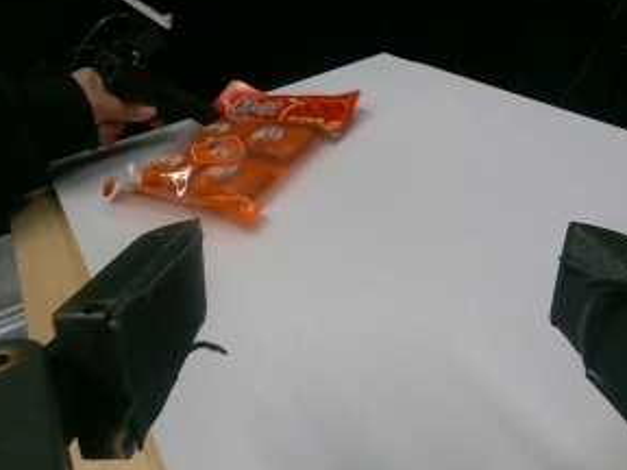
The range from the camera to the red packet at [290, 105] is 547mm.
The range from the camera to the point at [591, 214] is 368mm.
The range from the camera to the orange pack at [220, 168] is 453mm.
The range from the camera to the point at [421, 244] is 364mm.
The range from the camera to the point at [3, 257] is 1462mm.
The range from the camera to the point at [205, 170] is 454mm.
